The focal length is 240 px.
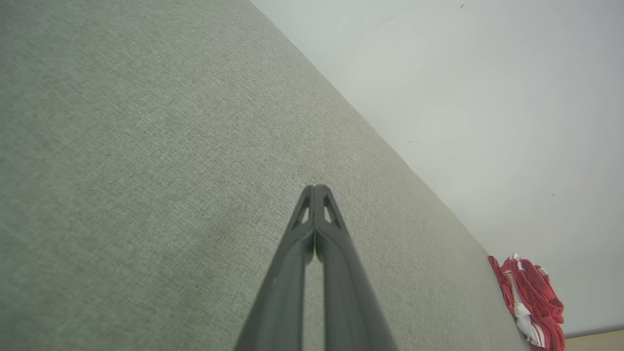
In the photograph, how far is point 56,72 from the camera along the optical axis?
13.0 centimetres

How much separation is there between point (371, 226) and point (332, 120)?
154 millimetres

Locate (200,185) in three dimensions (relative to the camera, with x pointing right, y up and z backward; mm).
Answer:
(-76, 1, -157)

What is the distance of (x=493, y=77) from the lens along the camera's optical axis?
538 mm

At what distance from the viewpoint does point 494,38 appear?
19.48 inches

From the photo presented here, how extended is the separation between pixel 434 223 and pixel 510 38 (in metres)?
0.45

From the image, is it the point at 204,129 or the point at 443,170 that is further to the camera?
the point at 443,170

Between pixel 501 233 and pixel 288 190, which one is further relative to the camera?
pixel 501 233

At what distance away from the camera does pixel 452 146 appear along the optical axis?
65.0cm

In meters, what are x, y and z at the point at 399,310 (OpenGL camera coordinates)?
(0.086, -0.122, -0.230)

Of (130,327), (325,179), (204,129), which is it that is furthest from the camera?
(325,179)

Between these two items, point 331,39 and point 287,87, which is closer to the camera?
point 287,87

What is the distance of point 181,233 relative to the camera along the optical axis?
139 mm

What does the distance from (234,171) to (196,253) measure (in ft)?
0.21

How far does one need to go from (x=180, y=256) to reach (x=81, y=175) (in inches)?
2.63

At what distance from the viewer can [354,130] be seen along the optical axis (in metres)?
0.36

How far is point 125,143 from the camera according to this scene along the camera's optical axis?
0.454 feet

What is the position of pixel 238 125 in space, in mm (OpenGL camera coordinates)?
(-64, 52, -201)

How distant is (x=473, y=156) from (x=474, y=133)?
7.1 cm

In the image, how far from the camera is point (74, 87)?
5.25 inches

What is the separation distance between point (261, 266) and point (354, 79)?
22.26 inches

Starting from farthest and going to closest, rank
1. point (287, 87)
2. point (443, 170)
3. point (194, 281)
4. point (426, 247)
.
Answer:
point (443, 170)
point (426, 247)
point (287, 87)
point (194, 281)

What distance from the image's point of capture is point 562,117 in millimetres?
550
